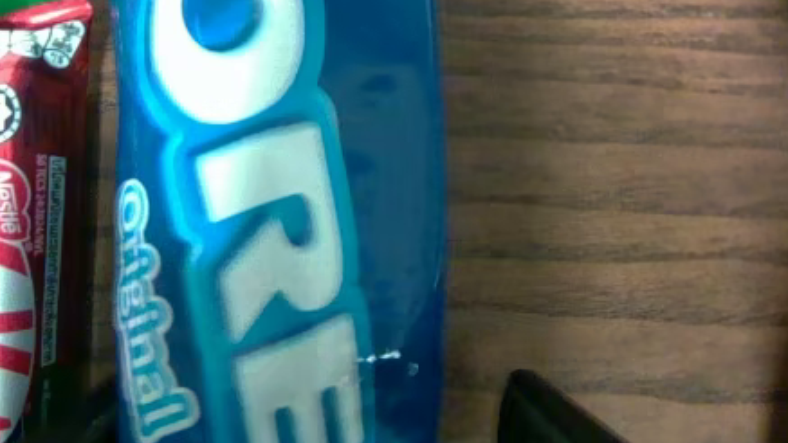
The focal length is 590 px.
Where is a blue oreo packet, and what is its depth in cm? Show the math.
Pixel: (284, 146)
Edges: (117, 195), (445, 189)
Apparent span = sqrt((445 - 117)**2 + (195 - 189)**2) = 328 px
Physical span ~ 4.1 cm
Depth = focal length * physical span / apparent span = 590 * 4.1 / 328 = 7.4 cm
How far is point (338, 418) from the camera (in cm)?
6.7
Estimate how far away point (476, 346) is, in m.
0.11
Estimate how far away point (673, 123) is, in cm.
11.3
